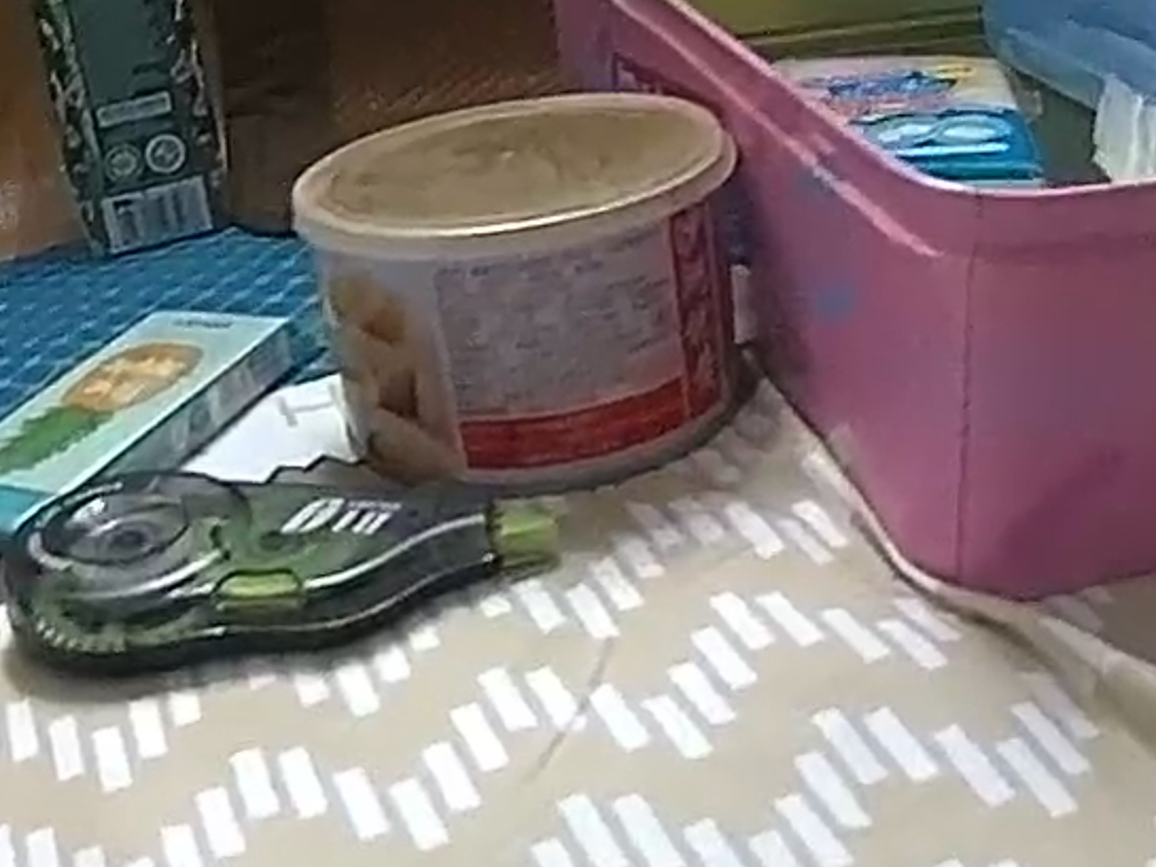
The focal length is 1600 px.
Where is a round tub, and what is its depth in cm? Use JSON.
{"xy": [518, 280], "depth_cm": 27.5}
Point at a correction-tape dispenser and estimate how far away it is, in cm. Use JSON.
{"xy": [244, 560], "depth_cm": 26.5}
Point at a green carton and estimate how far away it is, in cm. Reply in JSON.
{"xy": [126, 62], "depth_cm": 44.2}
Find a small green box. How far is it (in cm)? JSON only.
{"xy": [119, 418], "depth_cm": 32.1}
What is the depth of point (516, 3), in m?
0.525
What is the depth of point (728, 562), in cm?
26.7
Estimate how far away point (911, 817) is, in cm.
21.1
